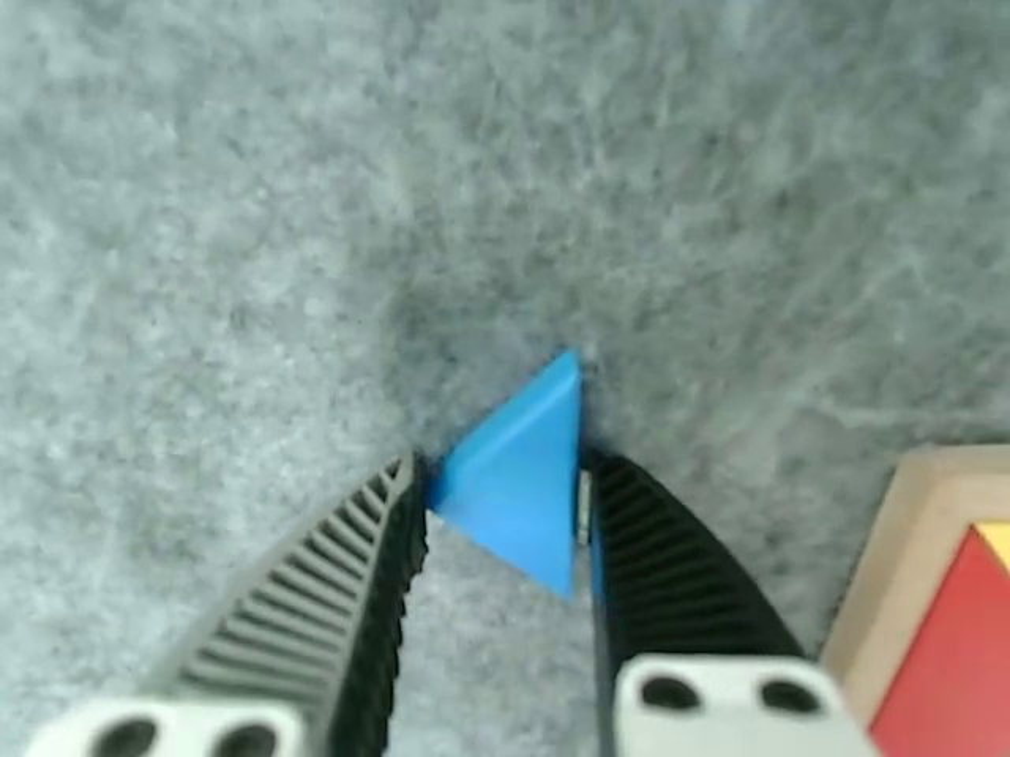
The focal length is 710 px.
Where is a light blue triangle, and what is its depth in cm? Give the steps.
Position in the image: (518, 473)
Opposite edges: (437, 467), (577, 474)
Size in the image = √((577 - 437)² + (474 - 467)²) = 140 px
Physical size ≈ 2.2 cm
Depth = focal length · physical size / size in the image = 710 · 2.2 / 140 = 11.2 cm
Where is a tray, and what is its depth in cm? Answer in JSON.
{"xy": [892, 566], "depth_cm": 12.2}
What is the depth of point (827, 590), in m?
0.132
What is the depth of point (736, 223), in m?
0.098
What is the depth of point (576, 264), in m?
0.100
